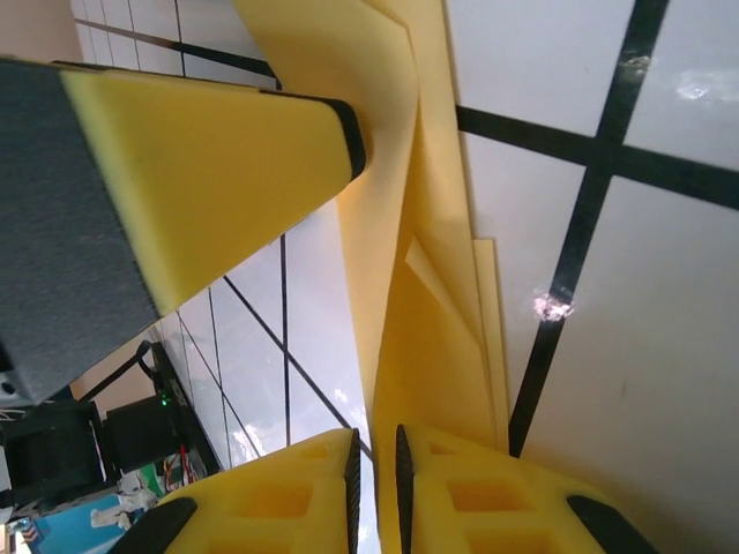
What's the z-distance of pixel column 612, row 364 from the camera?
0.066 m.
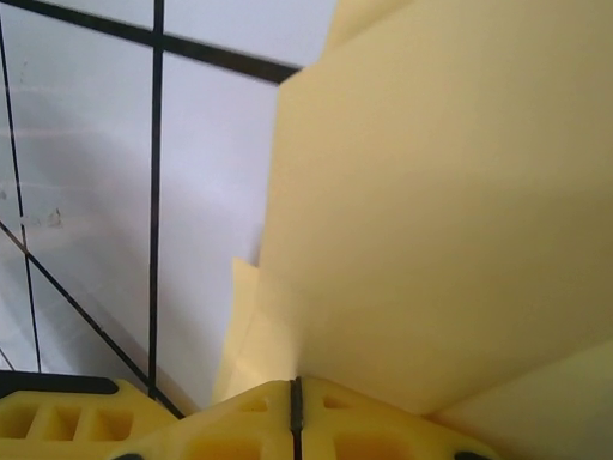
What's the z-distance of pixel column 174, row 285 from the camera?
0.121 m.
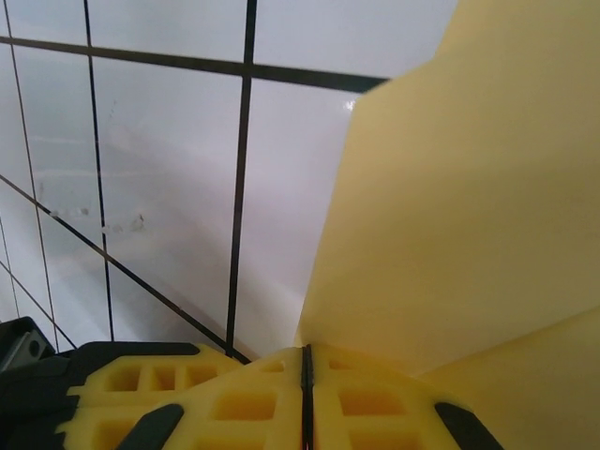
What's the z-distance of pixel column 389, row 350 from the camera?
0.095 m.
